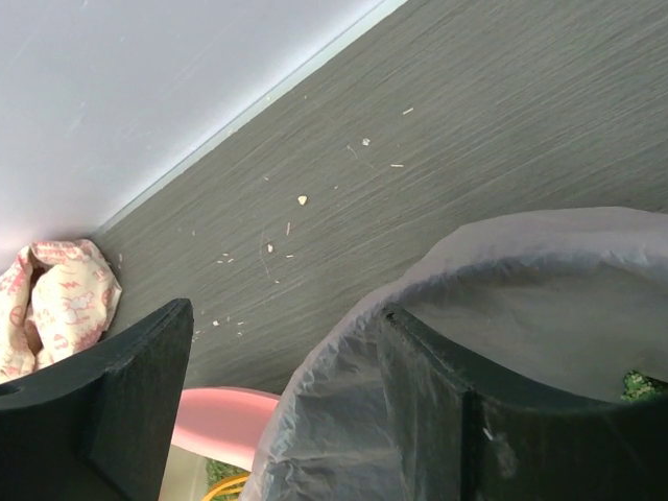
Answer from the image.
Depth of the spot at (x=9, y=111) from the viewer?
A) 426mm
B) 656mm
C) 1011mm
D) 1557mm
A)
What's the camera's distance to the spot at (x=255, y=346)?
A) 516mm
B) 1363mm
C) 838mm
A)
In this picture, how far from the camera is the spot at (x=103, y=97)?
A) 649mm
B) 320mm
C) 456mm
C)
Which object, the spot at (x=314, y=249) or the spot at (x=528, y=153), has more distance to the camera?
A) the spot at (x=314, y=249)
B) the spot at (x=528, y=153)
A)
